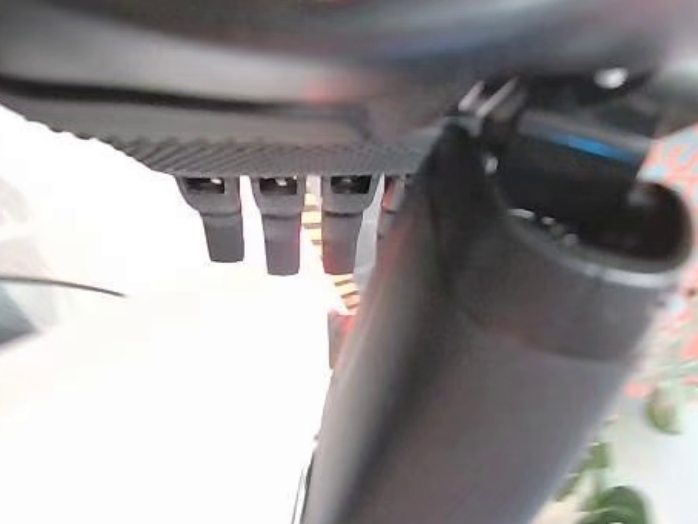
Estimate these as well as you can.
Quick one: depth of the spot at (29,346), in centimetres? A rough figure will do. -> ~17 centimetres
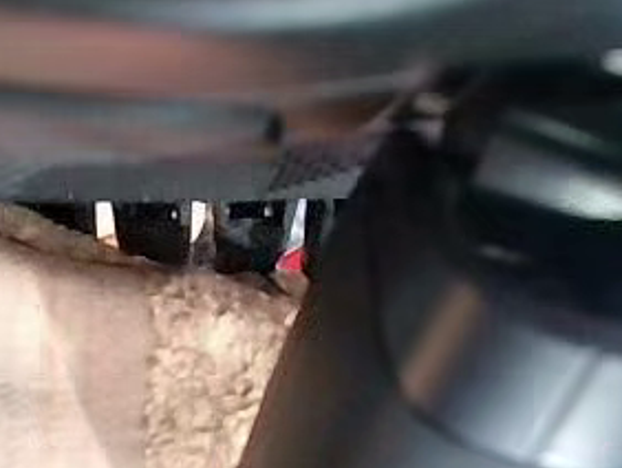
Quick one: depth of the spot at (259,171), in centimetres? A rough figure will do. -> ~8 centimetres
